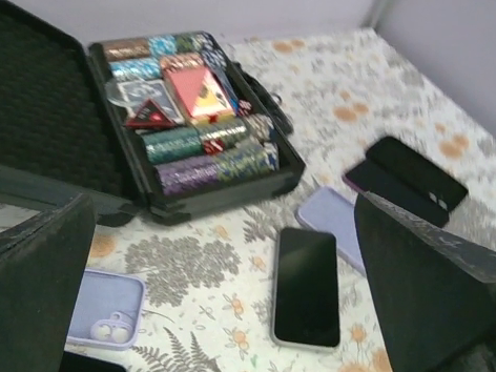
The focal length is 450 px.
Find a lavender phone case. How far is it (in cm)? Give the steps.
Location: (105, 318)
Endpoints: (99, 347), (114, 274)
Apparent size = sqrt((114 - 99)^2 + (347 - 274)^2) = 75 px
True size: about 7.5 cm
Depth = focal length * true size / apparent size = 450 * 7.5 / 75 = 45.0 cm
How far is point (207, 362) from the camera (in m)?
0.443
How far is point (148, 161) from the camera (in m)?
0.541
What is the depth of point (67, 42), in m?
0.664
